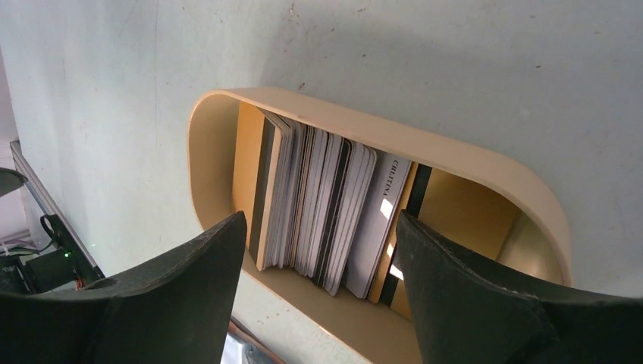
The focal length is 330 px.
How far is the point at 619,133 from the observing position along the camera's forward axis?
109 mm

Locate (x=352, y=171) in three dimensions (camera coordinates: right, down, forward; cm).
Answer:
(1.2, -0.5, 14.7)

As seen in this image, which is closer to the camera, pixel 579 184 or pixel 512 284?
pixel 512 284

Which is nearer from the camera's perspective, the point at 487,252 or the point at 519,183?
the point at 519,183

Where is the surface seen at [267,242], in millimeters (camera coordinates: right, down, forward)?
(-30, 32, 173)

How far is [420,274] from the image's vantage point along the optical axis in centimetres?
11.3

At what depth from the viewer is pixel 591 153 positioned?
114 mm

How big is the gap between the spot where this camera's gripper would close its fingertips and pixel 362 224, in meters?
0.022

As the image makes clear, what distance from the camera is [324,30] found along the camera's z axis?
0.164 meters

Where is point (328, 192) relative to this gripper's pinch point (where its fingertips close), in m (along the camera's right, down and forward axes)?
(0.004, -0.012, 0.006)

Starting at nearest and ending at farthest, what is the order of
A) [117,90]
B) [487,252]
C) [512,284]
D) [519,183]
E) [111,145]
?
[512,284] < [519,183] < [487,252] < [117,90] < [111,145]

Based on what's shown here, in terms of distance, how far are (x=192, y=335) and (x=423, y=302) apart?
0.072 meters

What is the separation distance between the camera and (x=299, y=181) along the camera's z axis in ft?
0.537

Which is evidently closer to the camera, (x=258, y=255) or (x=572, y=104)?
(x=572, y=104)

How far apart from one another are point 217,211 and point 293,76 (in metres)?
0.097

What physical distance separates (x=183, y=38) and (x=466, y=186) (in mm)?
218

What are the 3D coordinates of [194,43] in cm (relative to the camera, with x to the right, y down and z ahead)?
(-9.1, -9.8, 22.9)

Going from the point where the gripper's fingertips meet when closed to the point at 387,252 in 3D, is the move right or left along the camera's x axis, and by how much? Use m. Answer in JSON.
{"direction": "right", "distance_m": 0.032}

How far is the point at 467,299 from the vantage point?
0.077 m

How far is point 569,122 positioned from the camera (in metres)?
0.116

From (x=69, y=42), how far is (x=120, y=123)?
0.121 meters

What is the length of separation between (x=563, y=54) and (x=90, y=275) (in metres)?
0.686

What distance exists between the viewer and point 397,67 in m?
0.148

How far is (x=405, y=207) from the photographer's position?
0.479 feet

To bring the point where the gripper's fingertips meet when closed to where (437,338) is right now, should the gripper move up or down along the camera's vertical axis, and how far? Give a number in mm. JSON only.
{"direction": "down", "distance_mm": 30}

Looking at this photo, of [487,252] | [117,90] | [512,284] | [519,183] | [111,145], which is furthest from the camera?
[111,145]

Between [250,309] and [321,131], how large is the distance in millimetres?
199
